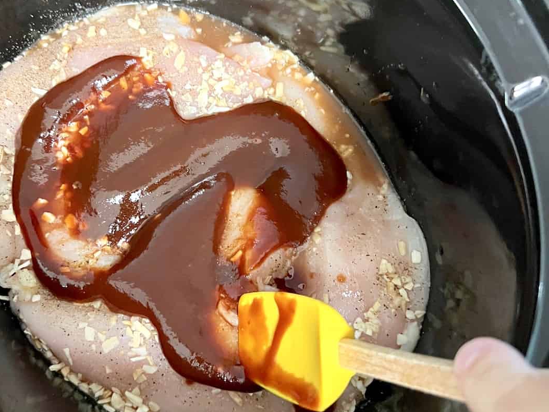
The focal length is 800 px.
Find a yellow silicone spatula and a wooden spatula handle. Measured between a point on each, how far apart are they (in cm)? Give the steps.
Yellow silicone spatula: at (324, 353), depth: about 34.3 cm
Wooden spatula handle: at (401, 367), depth: about 29.5 cm
Difference in the image plane: about 2.3 cm
Depth difference = 34.3 - 29.5 = 4.8 cm
Straight-line distance = sqrt(difference in the image plane^2 + depth difference^2) = sqrt(2.3^2 + 4.8^2) = 5.3 cm
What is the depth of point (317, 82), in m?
0.435
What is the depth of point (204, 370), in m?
0.386
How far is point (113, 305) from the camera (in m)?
0.394
